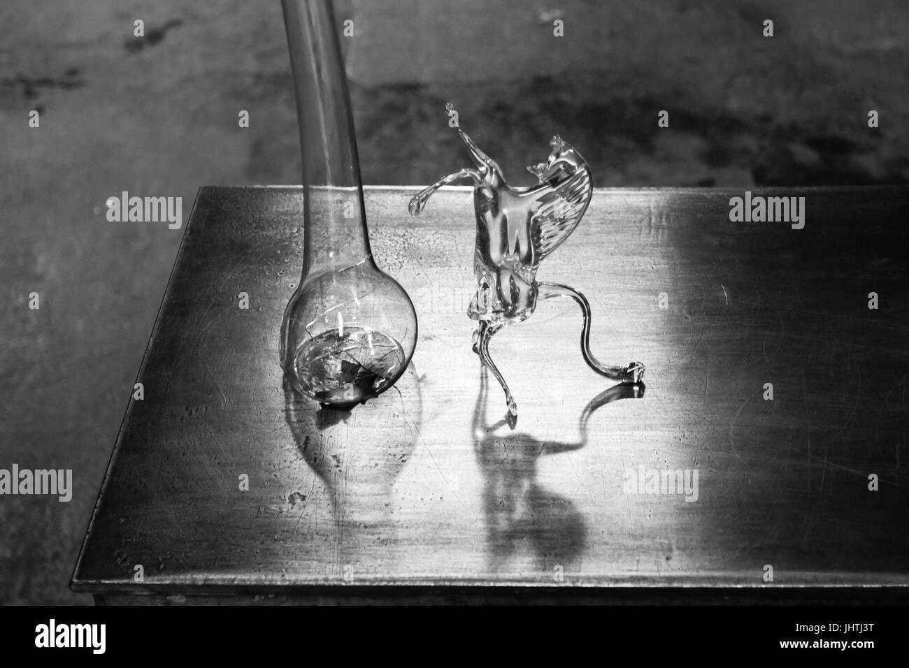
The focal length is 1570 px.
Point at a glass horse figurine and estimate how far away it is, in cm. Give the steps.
Position in the image: (524, 244)
Edges: (450, 103), (515, 419)
Apparent size = √((515 − 450)² + (419 − 103)²) = 323 px
Actual size ≈ 19.0 cm
Distance = focal length × actual size ÷ apparent size = 1570 × 19.0 ÷ 323 = 92.4 cm
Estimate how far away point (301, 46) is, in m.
0.886
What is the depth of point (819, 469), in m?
0.908
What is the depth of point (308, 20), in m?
0.880
